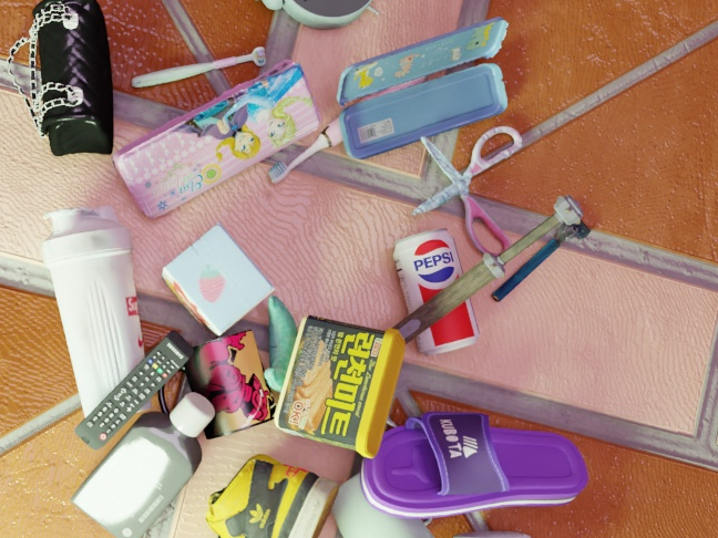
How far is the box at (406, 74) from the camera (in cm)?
113.9
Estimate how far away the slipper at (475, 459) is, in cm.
109.2
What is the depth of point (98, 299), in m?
1.02
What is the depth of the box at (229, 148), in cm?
112.5
